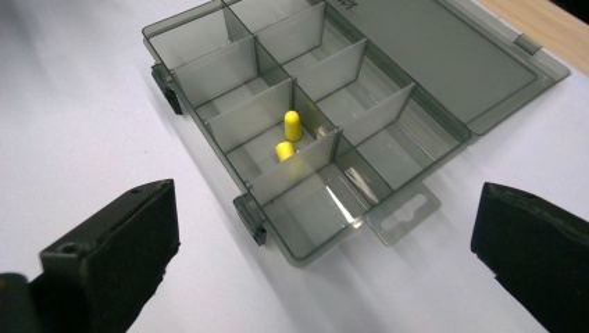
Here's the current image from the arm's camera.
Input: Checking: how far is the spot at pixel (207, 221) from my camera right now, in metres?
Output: 0.197 metres
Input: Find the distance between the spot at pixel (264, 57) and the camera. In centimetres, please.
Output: 21.4 centimetres
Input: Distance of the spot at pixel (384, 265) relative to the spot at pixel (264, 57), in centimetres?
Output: 16.1 centimetres
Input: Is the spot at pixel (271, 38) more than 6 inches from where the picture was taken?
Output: yes
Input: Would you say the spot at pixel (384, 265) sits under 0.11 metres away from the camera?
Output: no
